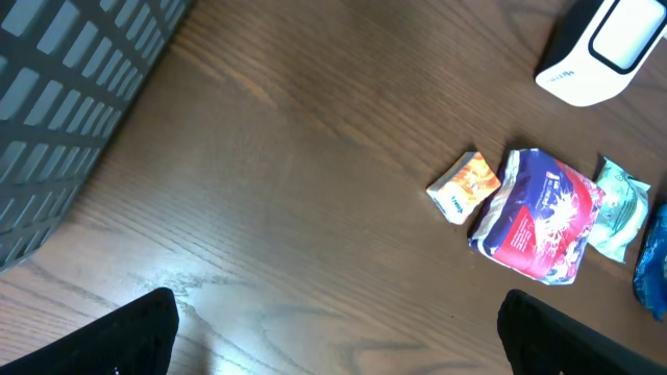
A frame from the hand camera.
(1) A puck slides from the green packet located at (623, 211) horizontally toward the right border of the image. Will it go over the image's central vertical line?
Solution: no
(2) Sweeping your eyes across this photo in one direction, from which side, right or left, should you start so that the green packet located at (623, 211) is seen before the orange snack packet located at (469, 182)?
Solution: right
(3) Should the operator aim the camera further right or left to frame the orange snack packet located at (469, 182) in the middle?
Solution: right
